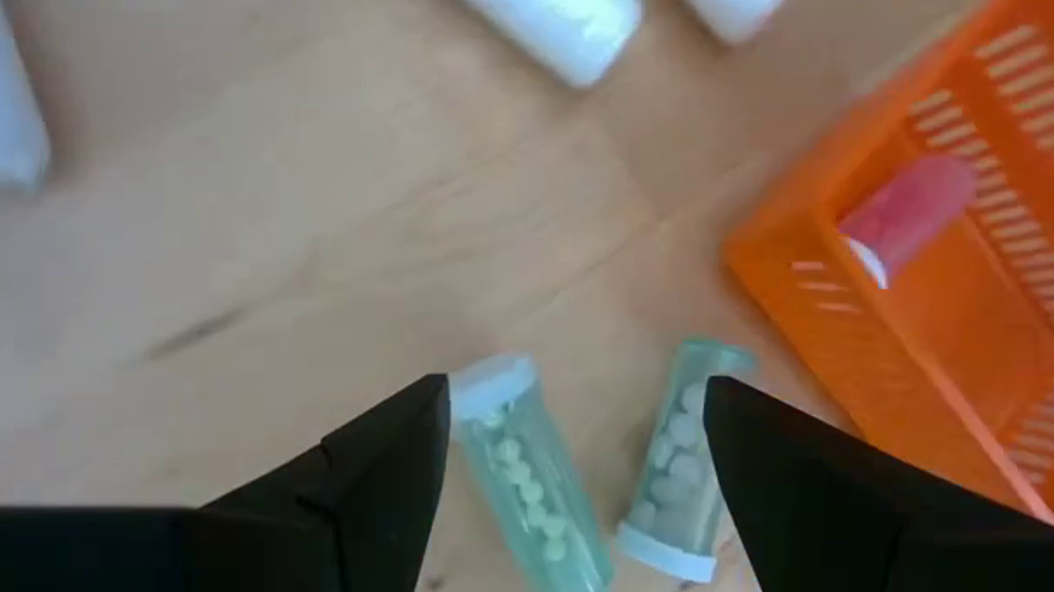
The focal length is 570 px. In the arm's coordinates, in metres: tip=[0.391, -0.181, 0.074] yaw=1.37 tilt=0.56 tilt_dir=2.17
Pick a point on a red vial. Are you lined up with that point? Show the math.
Red vial: at (908, 222)
Where the gripper would land: (480, 378)
Gap right in the picture ≈ 0.162 m
Gap up in the picture ≈ 0.053 m
Picture right, in the arm's axes = (cos(yaw), sin(yaw)) = (cos(1.37), sin(1.37)) = (0.199, 0.980)
Picture up, in the arm's axes = (-sin(yaw), cos(yaw)) = (-0.980, 0.199)
Move = gap right * picture right + gap up * picture up = 0.162 * (0.199, 0.980) + 0.053 * (-0.980, 0.199) = (-0.020, 0.169) m
New position = tip + move = (0.391, -0.181) + (-0.020, 0.169) = (0.371, -0.012) m
Distance to move = sqrt((-0.020)^2 + 0.169^2) = 0.170 m
Lined up (within 0.02 m)? 0.170 >= 0.02, so no
